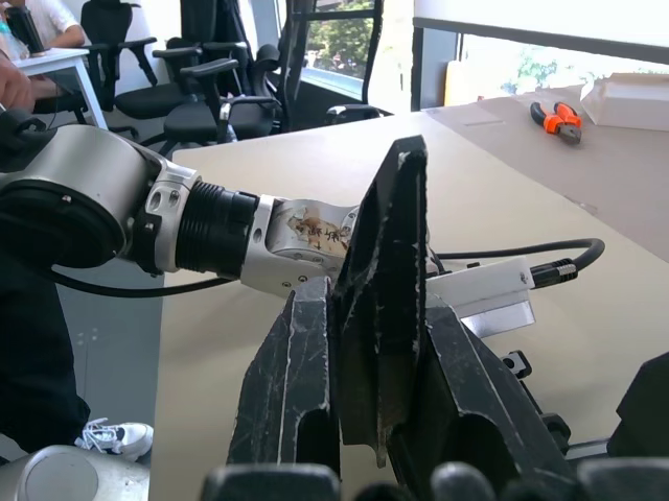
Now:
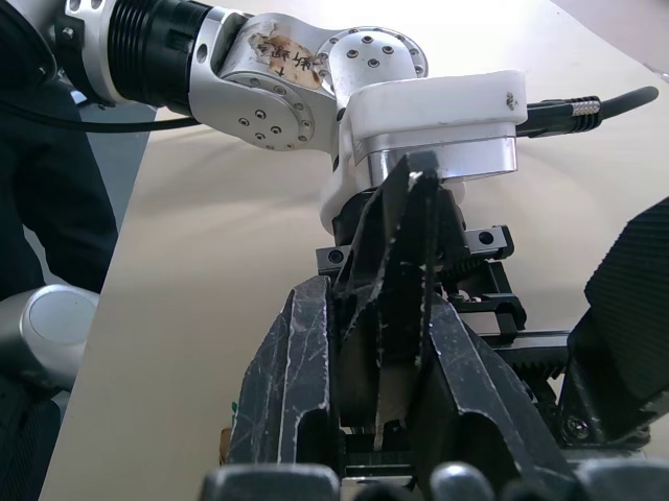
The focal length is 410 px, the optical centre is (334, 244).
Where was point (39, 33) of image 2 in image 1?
[119, 224]
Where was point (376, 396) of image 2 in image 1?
on the gripper
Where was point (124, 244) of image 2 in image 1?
[168, 400]
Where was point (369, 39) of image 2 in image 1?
hidden
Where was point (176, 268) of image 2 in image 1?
[226, 419]
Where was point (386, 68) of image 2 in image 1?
hidden
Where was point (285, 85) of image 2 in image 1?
[323, 255]
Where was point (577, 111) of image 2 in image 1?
[562, 272]
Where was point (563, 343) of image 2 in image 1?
[604, 450]
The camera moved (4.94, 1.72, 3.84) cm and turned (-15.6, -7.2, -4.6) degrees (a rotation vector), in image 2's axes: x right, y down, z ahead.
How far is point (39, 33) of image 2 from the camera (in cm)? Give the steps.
Match in image 1: (119, 224)
Lens distortion: small
With the camera's turn undone = (119, 224) rotated by (15.6, 7.2, 4.6) degrees = (178, 97)
Disparity in x = 178 - 39 = 139 px
Pixels from centre = 178 - 334 = -156 px
Depth = (focal length * move right - pixels from centre * move ahead) / disparity = (410 * 4.94 - (-156) * 3.84) / 139 = (2025.4 - (-599.04)) / 139 = 2624.44 / 139 = 18.9 cm
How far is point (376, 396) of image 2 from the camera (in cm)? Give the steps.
Match in image 1: it moves with the camera, so can't triangulate
Depth ~ 7.2 cm
